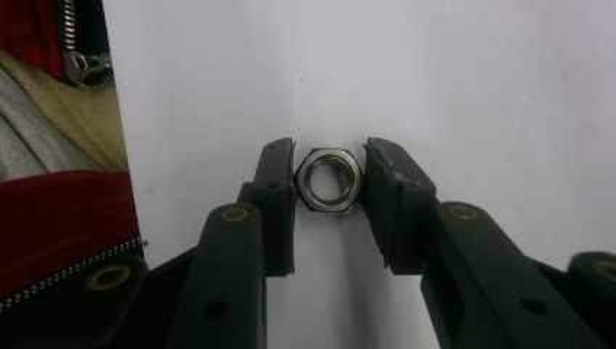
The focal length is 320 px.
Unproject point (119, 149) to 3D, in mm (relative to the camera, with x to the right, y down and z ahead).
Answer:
(-101, -14, 169)

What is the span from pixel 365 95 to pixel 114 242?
4.51 inches

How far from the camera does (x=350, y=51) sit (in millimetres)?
112

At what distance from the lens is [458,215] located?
7.1 centimetres

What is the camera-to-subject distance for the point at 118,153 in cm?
16.9

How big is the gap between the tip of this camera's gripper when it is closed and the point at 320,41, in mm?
54

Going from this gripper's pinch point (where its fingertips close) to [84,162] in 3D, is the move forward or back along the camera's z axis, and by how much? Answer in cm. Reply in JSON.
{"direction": "forward", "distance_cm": 5.3}

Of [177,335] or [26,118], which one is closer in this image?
[177,335]

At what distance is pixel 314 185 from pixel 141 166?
0.063 metres

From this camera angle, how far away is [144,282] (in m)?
0.058

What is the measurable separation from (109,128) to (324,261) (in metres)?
0.137

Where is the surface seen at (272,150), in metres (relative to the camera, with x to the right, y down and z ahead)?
(-0.010, -0.007, 0.094)

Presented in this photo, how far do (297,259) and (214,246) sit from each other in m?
0.052

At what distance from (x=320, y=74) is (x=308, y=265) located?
6.6 centimetres

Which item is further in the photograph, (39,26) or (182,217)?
(39,26)

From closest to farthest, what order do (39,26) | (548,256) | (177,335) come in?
1. (177,335)
2. (548,256)
3. (39,26)

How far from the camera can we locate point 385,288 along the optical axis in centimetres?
10.6

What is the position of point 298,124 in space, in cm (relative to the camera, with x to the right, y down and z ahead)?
(-0.3, -1.7, 11.1)

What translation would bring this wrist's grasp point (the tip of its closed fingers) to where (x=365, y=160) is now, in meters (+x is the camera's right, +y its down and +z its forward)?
(0.009, -0.011, -0.012)

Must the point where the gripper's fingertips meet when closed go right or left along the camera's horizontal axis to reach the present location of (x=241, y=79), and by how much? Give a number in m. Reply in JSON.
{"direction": "left", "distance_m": 0.032}

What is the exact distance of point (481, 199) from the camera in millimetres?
106

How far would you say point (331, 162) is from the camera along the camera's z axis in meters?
0.091

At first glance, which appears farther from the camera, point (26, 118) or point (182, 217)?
point (26, 118)

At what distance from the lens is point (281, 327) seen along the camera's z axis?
10.6cm

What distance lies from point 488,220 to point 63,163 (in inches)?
7.21

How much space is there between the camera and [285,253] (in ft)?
0.248

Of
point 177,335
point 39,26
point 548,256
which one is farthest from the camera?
point 39,26
